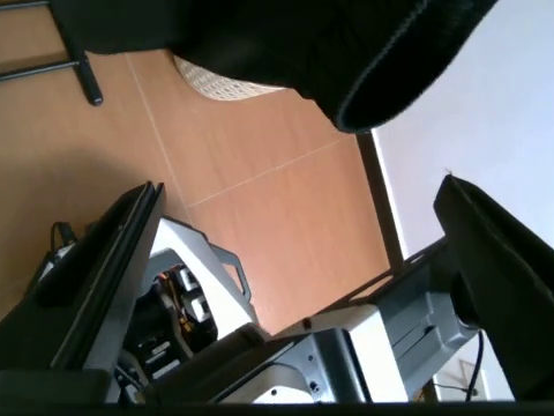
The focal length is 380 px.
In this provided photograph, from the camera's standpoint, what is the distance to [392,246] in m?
1.720

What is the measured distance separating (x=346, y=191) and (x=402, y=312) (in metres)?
1.186

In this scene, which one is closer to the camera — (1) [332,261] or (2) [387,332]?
(2) [387,332]

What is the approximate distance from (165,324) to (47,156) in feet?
1.828

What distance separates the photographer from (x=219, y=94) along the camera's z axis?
115.5 cm

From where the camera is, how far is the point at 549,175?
3.640 ft

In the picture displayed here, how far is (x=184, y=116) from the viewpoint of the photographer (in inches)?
48.06

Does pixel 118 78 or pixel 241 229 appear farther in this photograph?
pixel 241 229

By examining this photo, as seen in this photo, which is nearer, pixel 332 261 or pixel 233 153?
pixel 233 153

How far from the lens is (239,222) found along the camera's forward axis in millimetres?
1338

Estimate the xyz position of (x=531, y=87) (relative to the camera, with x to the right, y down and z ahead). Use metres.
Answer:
(0.716, -0.340, 1.060)

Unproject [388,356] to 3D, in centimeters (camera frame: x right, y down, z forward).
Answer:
(12.9, 17.2, 43.6)

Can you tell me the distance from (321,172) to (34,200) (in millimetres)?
1003

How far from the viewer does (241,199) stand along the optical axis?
4.401 feet

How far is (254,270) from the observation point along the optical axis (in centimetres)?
137.8

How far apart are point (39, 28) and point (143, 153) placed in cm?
41.8

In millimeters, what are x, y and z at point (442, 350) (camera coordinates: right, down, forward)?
(220, 190, 502)

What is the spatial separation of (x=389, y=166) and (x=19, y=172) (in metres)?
1.297

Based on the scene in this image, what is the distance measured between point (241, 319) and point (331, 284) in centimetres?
61.5

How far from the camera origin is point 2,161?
37.82 inches

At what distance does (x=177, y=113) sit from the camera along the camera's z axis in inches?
47.57

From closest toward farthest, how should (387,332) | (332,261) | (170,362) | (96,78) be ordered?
1. (387,332)
2. (170,362)
3. (96,78)
4. (332,261)

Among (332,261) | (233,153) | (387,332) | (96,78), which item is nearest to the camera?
(387,332)
